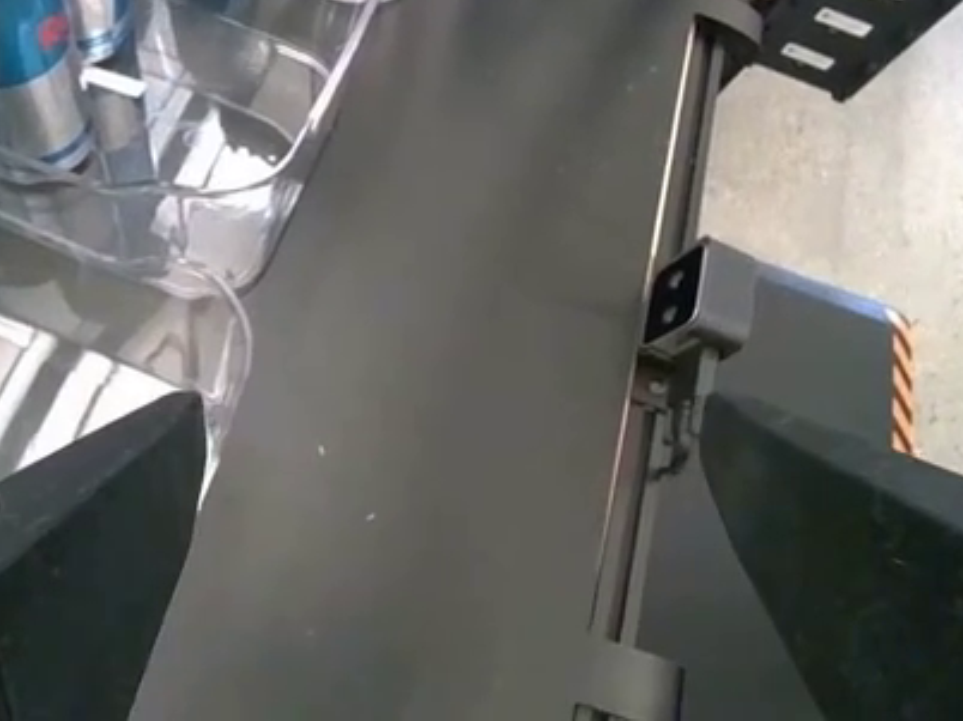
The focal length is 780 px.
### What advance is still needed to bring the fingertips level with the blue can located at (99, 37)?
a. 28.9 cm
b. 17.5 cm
a

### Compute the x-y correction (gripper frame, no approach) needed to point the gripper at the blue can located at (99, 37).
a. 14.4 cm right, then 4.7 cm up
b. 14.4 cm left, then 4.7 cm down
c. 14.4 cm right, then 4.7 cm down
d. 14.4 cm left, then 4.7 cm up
d

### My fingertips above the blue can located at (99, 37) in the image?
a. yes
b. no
b

